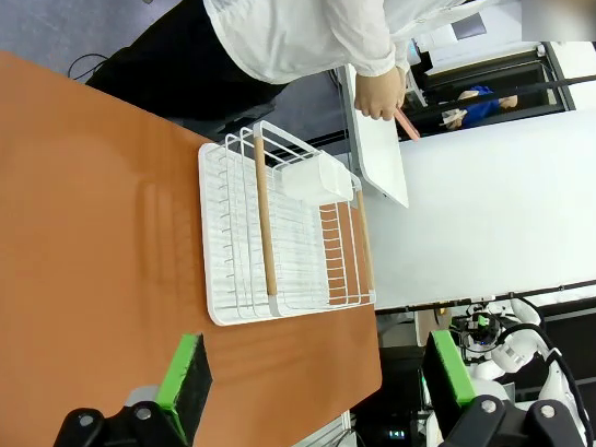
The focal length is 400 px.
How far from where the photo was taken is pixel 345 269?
3.561 feet

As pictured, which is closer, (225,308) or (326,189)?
(225,308)

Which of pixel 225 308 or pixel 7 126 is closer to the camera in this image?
pixel 7 126

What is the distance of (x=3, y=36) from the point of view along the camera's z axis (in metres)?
1.00

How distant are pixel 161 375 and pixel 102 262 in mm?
175

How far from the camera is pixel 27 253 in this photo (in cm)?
37.0

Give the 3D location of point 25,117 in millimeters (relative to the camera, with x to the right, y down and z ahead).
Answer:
(-328, -128, 386)

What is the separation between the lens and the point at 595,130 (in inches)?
66.03

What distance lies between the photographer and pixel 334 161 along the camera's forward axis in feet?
2.69

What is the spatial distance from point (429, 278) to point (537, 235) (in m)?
0.64

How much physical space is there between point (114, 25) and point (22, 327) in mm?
1570

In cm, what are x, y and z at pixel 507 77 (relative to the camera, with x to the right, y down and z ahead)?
(202.4, -143.9, 329.9)

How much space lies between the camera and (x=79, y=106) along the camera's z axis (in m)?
0.46

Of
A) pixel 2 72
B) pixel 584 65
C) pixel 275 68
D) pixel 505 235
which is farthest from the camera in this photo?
pixel 584 65

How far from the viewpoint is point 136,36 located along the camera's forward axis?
1.57 m

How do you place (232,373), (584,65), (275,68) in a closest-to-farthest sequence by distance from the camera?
1. (232,373)
2. (275,68)
3. (584,65)

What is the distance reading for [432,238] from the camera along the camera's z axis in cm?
204.8

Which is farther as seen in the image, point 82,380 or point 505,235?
point 505,235

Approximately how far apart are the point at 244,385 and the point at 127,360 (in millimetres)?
249

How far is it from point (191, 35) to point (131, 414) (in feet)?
2.47

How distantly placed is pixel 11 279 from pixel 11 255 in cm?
2.6

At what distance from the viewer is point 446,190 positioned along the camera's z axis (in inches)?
79.94

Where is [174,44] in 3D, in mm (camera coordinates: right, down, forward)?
(-250, -360, 716)
